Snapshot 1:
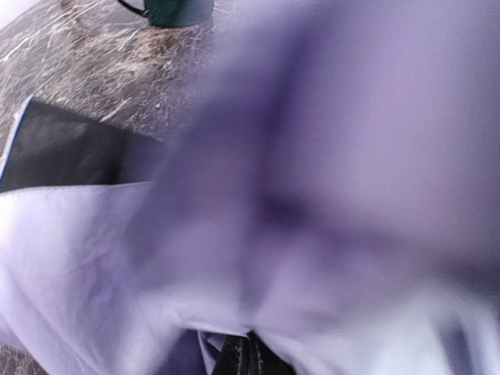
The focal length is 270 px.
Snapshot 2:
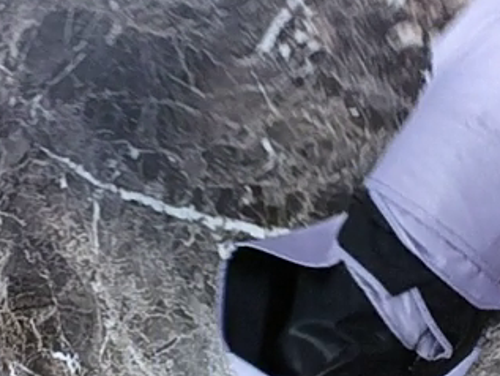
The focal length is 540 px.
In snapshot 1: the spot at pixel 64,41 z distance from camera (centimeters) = 24.5
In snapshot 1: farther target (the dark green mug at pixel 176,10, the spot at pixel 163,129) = dark green mug at pixel 176,10
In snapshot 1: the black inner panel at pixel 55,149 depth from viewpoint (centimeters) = 15.5
